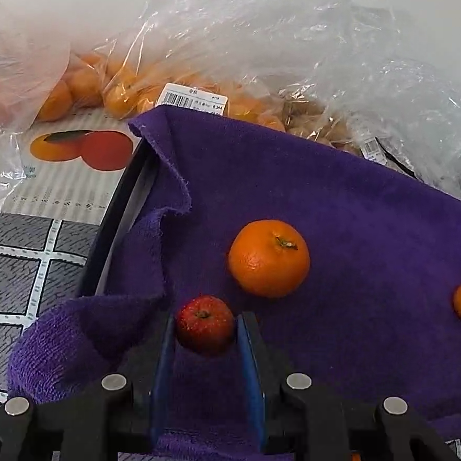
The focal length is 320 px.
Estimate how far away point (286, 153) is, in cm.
23.0
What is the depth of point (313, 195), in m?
0.238
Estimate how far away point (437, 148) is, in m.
0.315
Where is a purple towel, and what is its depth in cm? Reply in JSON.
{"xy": [370, 323], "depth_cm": 17.4}
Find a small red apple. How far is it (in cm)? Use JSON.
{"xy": [205, 320], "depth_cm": 11.2}
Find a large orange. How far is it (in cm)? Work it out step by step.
Position in the image: (268, 259)
Edge pixels: (238, 233), (299, 284)
Span in pixels = sqrt((299 - 238)**2 + (284 - 233)**2) = 80 px
Actual span ~ 4.0 cm
Distance from the camera = focal length * actual span / span in pixels = 320 * 4.0 / 80 = 16.0 cm
